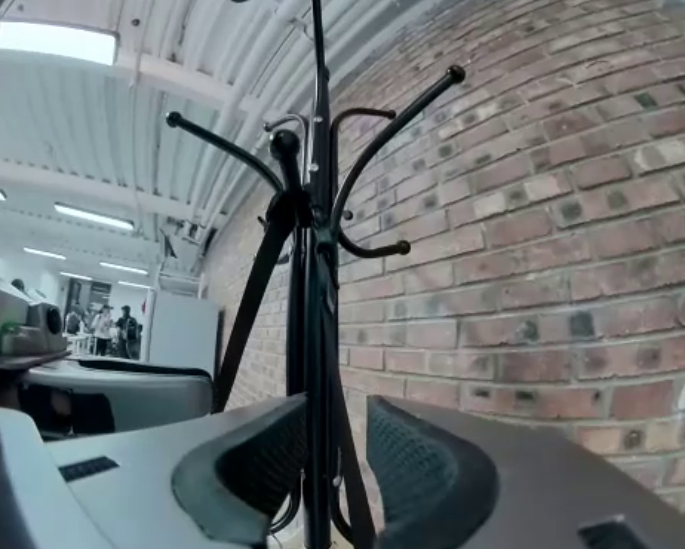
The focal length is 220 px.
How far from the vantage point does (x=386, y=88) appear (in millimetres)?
703

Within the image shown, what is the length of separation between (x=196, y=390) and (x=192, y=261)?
4.32m

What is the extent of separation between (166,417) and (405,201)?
58.4 centimetres

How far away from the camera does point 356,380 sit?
1.777 feet

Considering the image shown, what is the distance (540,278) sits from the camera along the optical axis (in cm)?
30.0

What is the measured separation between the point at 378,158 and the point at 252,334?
3.401ft

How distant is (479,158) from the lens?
0.41 metres

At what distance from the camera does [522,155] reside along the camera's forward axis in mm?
343

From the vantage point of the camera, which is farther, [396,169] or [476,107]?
[396,169]

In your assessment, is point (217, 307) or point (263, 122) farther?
point (217, 307)

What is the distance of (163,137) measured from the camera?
5.278 ft

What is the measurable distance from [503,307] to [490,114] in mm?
427

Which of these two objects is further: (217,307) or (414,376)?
(217,307)

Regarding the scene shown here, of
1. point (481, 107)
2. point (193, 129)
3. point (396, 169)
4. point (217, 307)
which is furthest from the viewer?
point (217, 307)

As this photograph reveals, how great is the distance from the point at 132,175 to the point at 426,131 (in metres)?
3.22

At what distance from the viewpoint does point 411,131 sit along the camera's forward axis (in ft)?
1.87

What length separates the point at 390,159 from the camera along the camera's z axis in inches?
24.17

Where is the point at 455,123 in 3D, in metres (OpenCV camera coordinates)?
(0.281, -0.371, 0.468)

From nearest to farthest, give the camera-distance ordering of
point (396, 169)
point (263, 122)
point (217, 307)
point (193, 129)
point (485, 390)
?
point (193, 129), point (485, 390), point (396, 169), point (263, 122), point (217, 307)

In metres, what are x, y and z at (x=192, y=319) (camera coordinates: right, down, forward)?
(-1.158, 0.344, 1.504)

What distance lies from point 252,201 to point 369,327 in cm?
158.8

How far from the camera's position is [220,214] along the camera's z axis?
236.3cm

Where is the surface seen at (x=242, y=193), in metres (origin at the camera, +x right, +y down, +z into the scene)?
(-0.981, -0.807, 2.038)
